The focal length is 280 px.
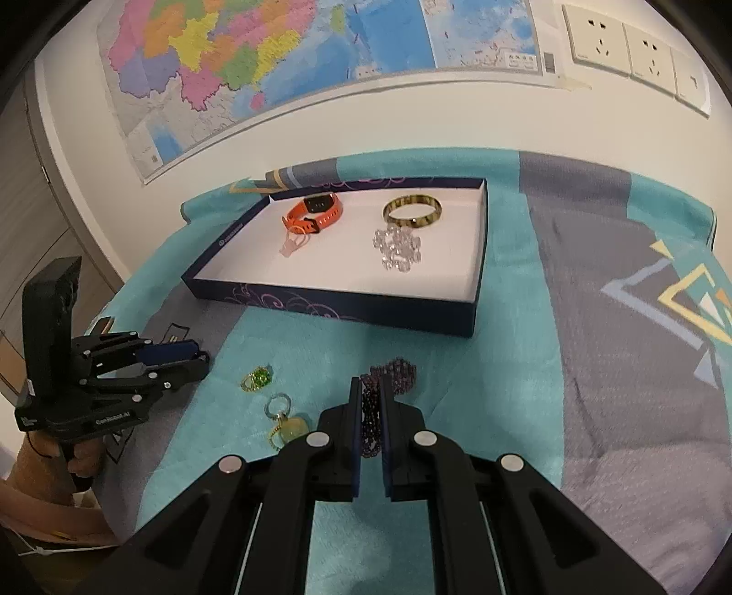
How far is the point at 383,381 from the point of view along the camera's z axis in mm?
114

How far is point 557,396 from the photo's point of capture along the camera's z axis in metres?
0.13

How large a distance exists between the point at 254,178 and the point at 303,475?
0.50m

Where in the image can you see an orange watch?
(314, 211)

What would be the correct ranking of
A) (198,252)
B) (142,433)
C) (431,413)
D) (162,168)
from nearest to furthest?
(431,413), (142,433), (198,252), (162,168)

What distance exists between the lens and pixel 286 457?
0.07m

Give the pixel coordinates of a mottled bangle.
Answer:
(413, 211)

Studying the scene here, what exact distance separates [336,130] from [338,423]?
15.78 inches

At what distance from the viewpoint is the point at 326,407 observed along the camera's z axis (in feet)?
0.53

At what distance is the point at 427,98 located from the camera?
27.3 centimetres

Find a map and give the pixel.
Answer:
(275, 60)

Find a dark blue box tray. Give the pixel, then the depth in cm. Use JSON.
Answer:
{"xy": [348, 305], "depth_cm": 18.7}

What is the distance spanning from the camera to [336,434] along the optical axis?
8.5 cm

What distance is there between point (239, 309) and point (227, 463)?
0.20 metres

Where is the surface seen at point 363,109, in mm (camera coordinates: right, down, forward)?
(-7, -285, 310)

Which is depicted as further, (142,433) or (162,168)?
(162,168)

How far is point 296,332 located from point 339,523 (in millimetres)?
139

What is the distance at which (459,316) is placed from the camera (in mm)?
157

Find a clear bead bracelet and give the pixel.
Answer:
[398,250]

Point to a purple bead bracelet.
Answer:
(396, 373)

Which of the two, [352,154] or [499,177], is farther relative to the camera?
[352,154]

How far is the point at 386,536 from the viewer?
103 mm

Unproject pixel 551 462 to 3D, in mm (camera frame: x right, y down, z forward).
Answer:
(92, 73, 105)
